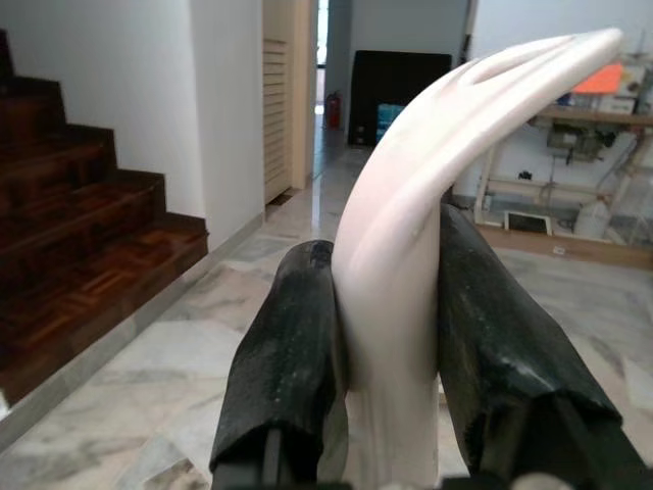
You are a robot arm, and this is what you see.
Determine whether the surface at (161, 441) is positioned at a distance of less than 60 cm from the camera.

No

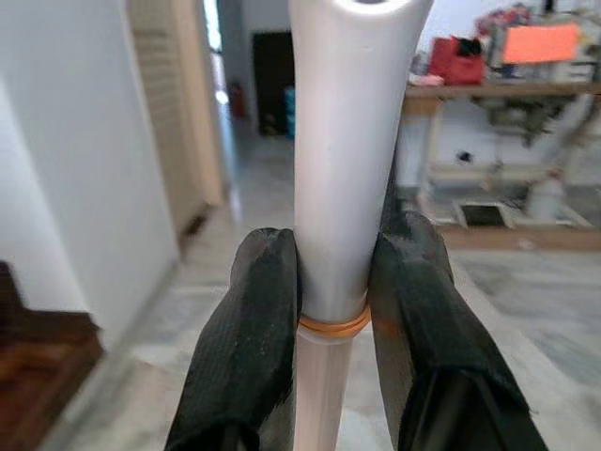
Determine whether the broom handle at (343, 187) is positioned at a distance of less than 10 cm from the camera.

Yes

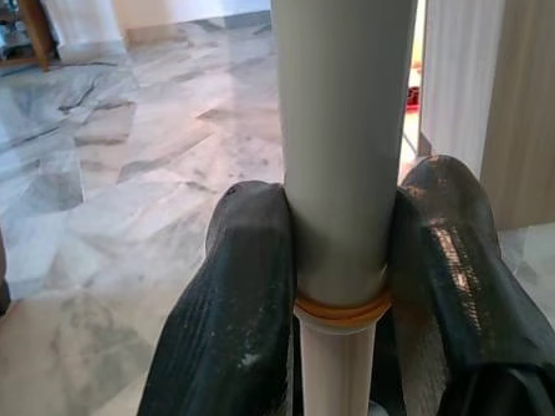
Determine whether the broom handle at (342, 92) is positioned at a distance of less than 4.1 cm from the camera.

No

